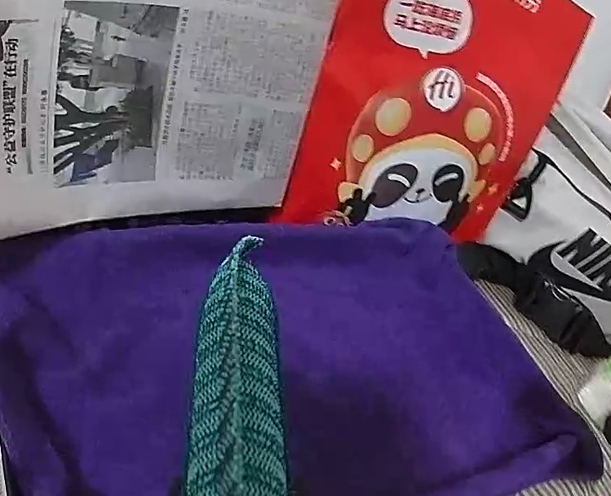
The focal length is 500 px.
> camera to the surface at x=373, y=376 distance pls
About 30.4 centimetres from the camera.
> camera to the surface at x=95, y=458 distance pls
About 19.9 centimetres from the camera.
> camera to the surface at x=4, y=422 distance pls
About 16.3 centimetres from the camera.
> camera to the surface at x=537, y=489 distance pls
About 27.9 centimetres from the camera.
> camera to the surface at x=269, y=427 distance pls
About 9.1 centimetres from the camera.
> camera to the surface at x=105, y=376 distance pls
About 23.6 centimetres from the camera.
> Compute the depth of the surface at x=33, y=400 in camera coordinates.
About 19.7 centimetres from the camera.
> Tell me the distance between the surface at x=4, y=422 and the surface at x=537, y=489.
That's roughly 31.3 centimetres.
